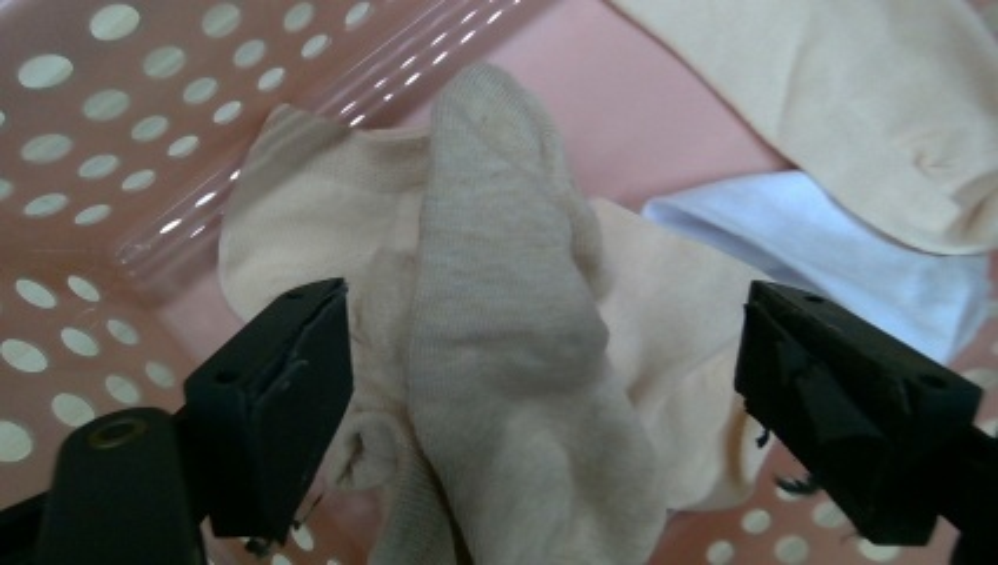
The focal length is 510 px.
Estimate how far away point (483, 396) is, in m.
0.115
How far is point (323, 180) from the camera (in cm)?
15.3
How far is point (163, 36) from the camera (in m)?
0.103
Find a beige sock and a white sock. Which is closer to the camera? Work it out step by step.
Beige sock: pixel (507, 342), depth ≈ 10.9 cm
White sock: pixel (822, 241), depth ≈ 16.4 cm
Compare the depths: 10.9 < 16.4
Closer: beige sock
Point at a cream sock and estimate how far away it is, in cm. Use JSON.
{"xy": [295, 224], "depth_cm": 15.5}
